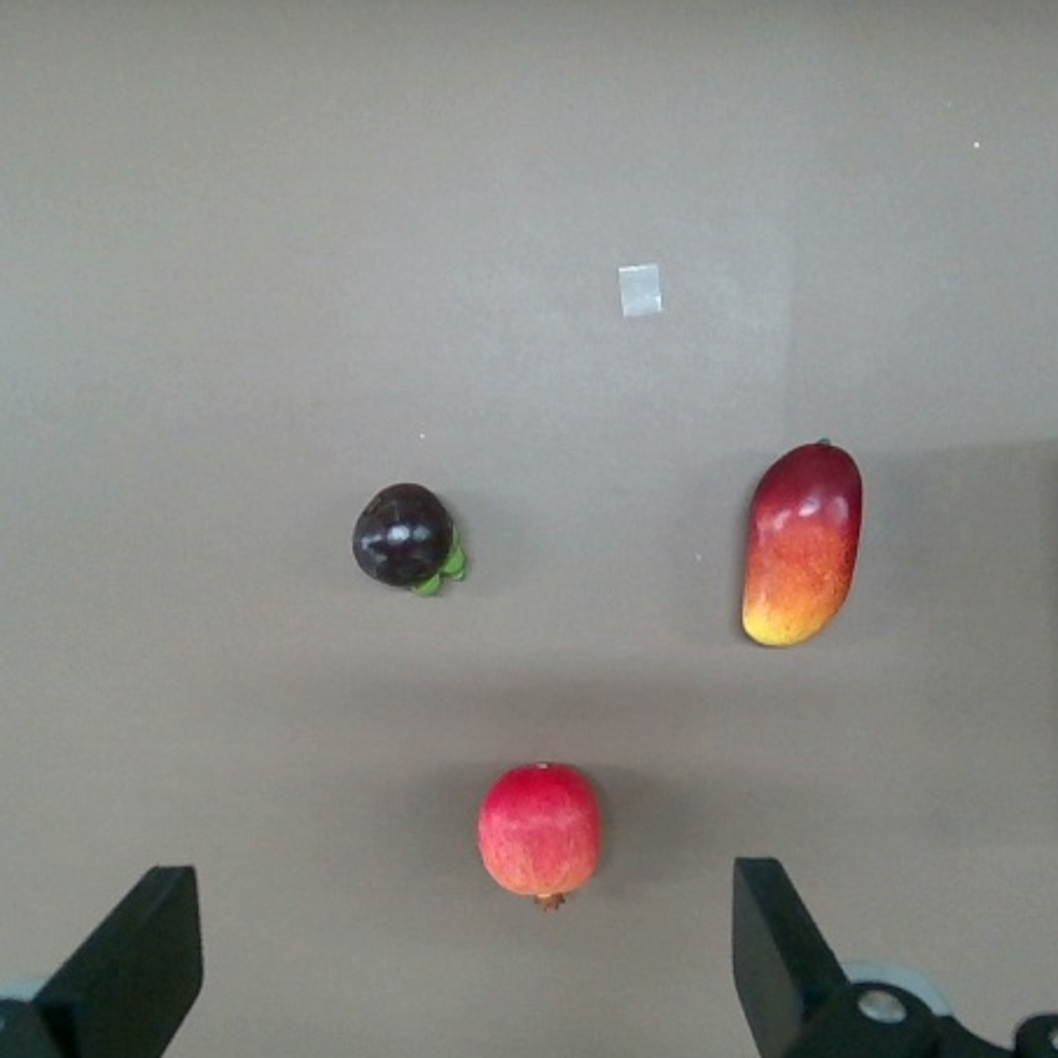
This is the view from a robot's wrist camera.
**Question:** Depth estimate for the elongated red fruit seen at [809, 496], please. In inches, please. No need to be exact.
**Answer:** 20 inches

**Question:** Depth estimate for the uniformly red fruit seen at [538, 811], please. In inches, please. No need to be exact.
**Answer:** 21 inches

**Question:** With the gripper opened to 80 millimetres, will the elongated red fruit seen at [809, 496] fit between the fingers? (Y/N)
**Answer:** Y

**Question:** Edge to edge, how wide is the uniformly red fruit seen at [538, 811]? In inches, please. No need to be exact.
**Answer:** 3 inches

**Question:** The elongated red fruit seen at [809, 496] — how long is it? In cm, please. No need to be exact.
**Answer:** 11 centimetres

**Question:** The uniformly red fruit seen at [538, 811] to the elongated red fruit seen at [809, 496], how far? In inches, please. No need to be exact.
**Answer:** 9 inches

